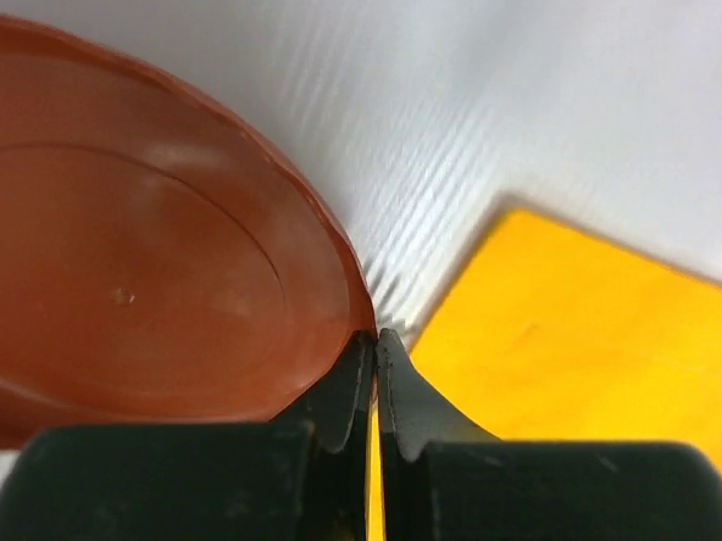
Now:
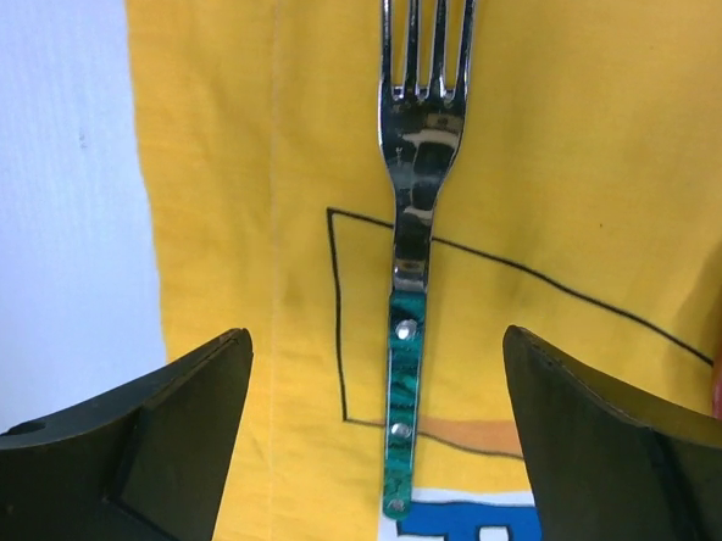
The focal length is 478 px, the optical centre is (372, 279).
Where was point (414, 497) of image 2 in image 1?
out of view
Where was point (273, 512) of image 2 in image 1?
out of view
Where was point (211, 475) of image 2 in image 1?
on the gripper
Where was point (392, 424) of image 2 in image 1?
out of view
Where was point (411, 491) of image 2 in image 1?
out of view
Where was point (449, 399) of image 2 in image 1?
out of view
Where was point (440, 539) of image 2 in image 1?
out of view
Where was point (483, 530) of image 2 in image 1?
out of view
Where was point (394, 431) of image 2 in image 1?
out of view
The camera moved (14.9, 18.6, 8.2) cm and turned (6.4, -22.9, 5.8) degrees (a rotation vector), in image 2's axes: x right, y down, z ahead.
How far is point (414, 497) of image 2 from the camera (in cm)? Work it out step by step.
Match in image 1: out of view, so can't triangulate
Depth: about 20.7 cm
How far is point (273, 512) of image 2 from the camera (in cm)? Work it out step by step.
Match in image 1: out of view, so can't triangulate
Depth: about 22.5 cm
